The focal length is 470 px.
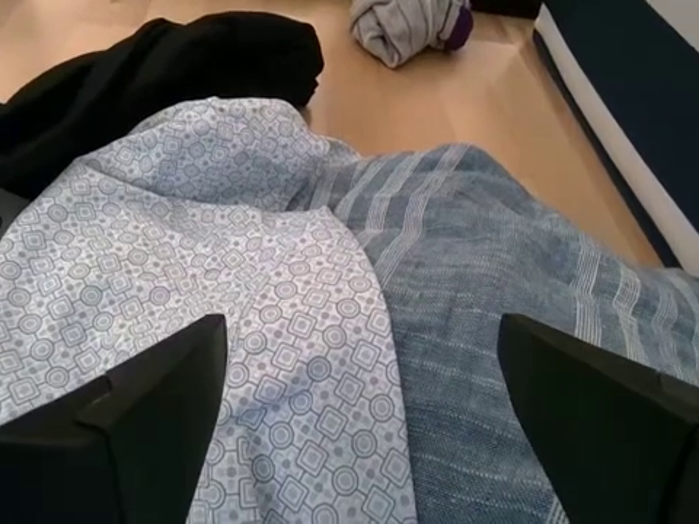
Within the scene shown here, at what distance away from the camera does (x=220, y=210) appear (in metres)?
0.20

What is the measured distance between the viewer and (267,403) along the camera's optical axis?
0.425 ft

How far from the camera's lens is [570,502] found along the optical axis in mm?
85

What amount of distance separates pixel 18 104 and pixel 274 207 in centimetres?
12.5

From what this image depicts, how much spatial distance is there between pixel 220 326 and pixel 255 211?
114mm

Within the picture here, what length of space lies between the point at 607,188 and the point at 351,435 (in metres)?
0.31

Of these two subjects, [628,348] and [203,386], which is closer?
[203,386]

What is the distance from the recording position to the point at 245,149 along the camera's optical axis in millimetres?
212

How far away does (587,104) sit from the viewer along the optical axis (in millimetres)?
379

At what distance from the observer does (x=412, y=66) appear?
1.365ft

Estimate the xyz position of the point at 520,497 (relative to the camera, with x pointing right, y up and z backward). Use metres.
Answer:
(0.041, -0.057, -0.116)

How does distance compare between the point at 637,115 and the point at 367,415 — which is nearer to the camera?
the point at 367,415

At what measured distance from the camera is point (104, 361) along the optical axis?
0.500ft

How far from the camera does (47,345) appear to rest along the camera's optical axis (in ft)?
0.49

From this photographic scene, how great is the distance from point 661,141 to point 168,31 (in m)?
0.30

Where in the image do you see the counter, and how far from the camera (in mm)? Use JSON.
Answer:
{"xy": [468, 88], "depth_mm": 409}

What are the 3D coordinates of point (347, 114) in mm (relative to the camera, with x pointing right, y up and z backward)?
(-2, 110, -352)
